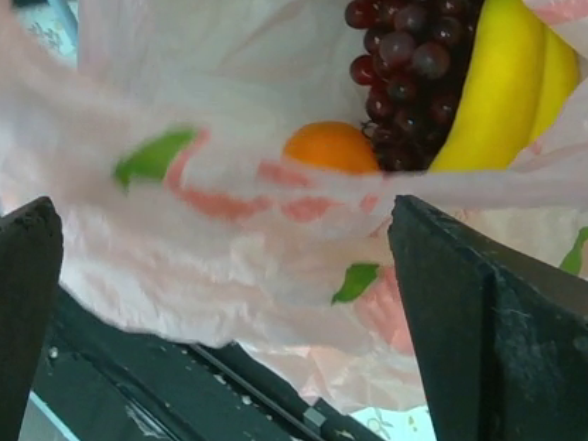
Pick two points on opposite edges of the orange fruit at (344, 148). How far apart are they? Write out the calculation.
Real span ≈ 4.9 cm
Opposite edges: (290, 139), (374, 153)
Span in the image = √((374 - 290)² + (153 - 139)²) = 85 px
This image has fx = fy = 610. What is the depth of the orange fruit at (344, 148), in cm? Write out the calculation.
Depth = focal length × real span / span in the image = 610 × 4.9 / 85 = 35.2 cm
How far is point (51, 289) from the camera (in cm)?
13.8
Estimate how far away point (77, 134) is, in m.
0.165
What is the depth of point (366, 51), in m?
0.388
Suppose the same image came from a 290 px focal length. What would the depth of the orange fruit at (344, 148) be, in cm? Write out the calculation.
Depth = focal length × real span / span in the image = 290 × 4.9 / 85 = 16.7 cm
